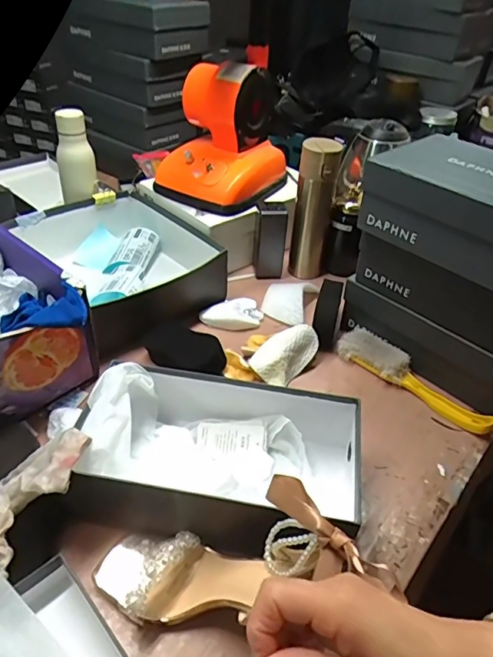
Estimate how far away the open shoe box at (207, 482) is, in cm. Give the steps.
Edges: (74, 426), (361, 471)
Real size ≈ 31.5 cm
Apparent size = sqrt((361 - 74)^2 + (471 - 426)^2) = 291 px
Focal length ≈ 490 px
Distance from the camera = focal length * real size / apparent size = 490 * 31.5 / 291 = 53.0 cm
